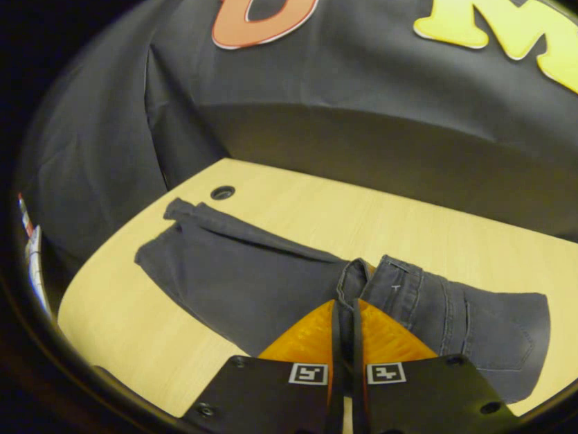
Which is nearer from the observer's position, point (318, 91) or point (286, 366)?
point (286, 366)

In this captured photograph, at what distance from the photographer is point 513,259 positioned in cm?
22.1

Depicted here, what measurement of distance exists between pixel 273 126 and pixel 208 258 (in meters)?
0.298

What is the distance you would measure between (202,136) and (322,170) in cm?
31.8

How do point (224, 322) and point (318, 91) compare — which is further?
point (318, 91)

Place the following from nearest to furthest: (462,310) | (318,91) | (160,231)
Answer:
(462,310) → (318,91) → (160,231)

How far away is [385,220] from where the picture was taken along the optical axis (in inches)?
13.49

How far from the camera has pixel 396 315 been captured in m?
0.179

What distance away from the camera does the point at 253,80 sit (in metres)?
0.347

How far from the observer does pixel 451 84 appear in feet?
0.611

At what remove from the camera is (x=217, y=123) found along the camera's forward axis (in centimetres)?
45.8

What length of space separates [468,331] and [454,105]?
1.078 ft

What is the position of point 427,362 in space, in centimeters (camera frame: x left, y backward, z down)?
(-4.6, -5.3, 6.4)

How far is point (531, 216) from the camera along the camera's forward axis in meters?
0.233

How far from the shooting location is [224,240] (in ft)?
1.008

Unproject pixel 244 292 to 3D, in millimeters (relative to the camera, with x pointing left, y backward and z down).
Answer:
(56, -243, 99)

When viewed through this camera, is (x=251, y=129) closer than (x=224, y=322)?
No

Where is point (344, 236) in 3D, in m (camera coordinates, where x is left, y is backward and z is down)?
(-0.083, -0.324, 0.033)

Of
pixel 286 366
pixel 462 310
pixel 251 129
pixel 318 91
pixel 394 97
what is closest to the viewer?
pixel 286 366

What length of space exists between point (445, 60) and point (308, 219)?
351 mm

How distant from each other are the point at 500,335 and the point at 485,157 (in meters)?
0.295

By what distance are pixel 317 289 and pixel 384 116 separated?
0.949 feet

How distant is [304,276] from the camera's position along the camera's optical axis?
25.7 centimetres
